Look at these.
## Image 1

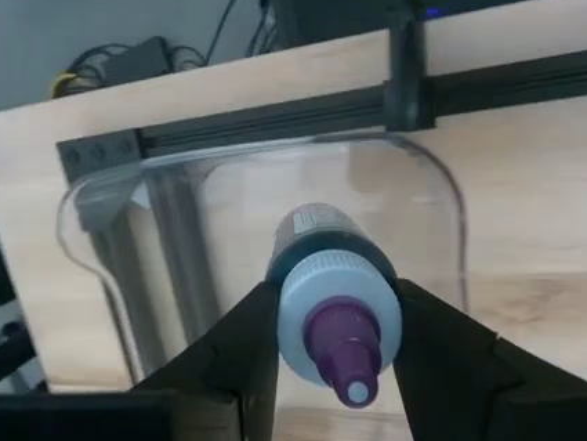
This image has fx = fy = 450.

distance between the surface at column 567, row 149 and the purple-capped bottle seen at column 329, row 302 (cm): 21
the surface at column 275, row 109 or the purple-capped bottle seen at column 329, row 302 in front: purple-capped bottle seen at column 329, row 302
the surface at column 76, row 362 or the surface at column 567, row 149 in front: surface at column 567, row 149
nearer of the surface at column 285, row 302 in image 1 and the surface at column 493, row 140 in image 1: surface at column 285, row 302 in image 1
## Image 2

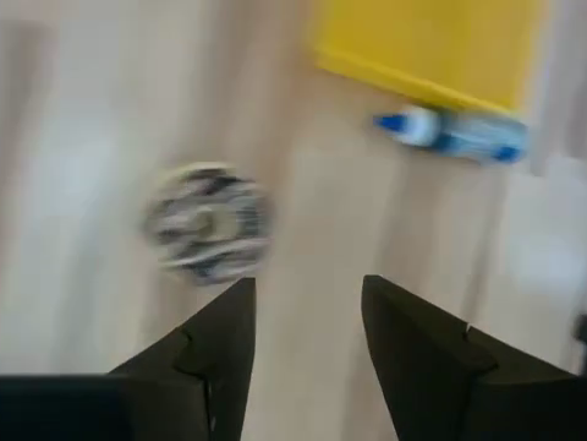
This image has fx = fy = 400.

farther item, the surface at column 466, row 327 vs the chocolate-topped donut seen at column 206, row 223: chocolate-topped donut seen at column 206, row 223
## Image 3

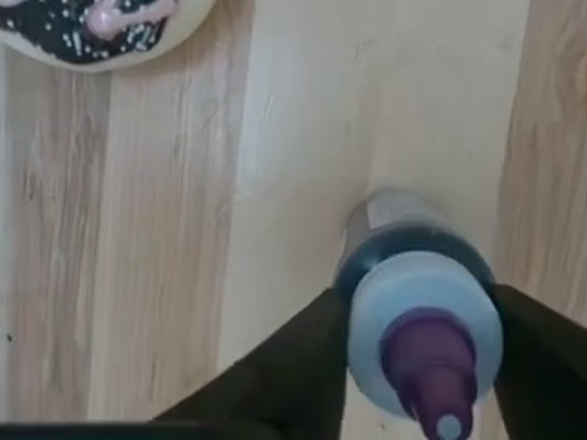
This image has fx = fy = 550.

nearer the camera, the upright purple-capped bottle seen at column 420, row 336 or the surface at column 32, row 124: upright purple-capped bottle seen at column 420, row 336
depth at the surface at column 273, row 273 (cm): 20
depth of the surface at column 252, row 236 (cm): 19
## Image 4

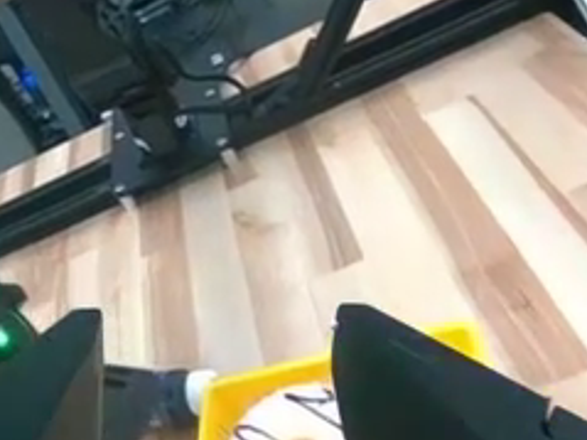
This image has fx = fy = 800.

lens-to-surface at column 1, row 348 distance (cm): 38
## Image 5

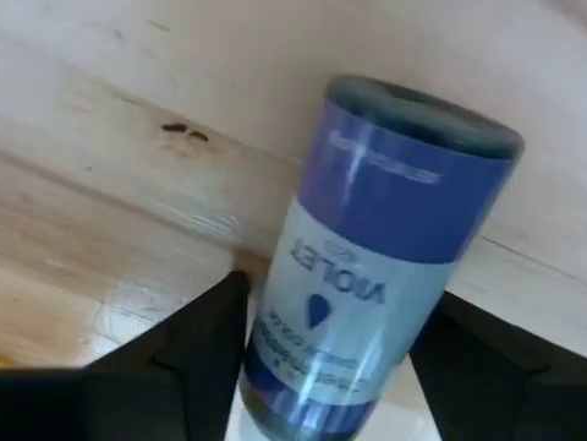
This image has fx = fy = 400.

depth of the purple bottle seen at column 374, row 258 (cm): 7
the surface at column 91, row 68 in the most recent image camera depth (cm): 8
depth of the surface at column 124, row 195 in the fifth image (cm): 9
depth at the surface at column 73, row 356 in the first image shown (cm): 37
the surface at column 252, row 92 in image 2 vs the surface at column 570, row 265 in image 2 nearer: surface at column 252, row 92 in image 2
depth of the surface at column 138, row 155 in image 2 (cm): 28
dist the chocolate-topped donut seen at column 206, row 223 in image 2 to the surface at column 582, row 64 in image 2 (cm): 37
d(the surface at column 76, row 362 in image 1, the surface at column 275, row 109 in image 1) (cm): 27
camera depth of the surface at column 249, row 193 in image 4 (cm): 71
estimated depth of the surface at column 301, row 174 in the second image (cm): 31
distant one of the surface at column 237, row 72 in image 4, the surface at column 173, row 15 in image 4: surface at column 173, row 15 in image 4
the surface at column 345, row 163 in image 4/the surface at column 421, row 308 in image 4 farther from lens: surface at column 345, row 163 in image 4
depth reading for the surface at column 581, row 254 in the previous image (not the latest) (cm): 52
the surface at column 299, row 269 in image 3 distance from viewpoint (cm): 19
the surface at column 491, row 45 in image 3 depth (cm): 18
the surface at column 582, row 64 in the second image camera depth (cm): 37
